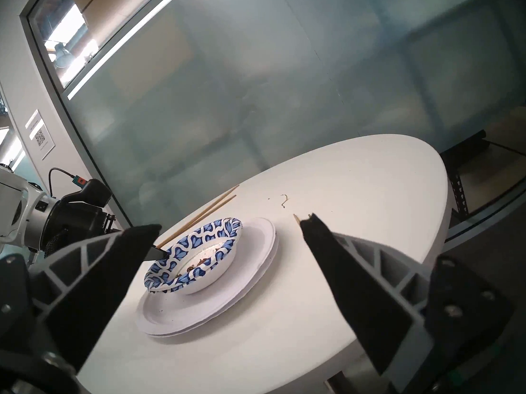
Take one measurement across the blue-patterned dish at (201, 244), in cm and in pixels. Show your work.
Physical size ≈ 15.5 cm
Edges: (149, 290), (241, 232)
Apparent size = √((241 - 149)² + (290 - 232)²) = 109 px
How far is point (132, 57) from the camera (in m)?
1.15
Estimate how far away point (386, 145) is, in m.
0.49
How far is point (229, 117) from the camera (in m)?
1.09
